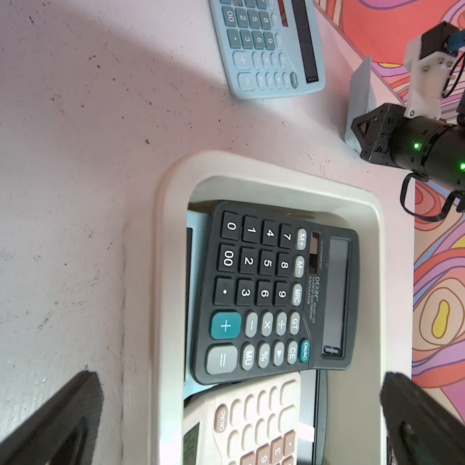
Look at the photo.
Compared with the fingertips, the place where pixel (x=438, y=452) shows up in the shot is lower.
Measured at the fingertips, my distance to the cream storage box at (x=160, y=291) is 5.2 centimeters.
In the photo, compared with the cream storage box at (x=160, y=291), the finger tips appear lower.
